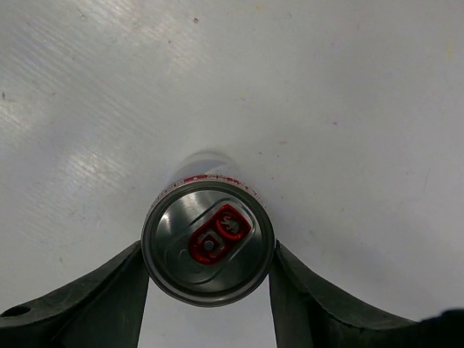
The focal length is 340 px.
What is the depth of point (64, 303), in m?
0.082
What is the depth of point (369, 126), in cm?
25.8
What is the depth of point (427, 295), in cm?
30.0
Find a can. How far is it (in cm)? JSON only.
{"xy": [208, 240], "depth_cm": 13.0}
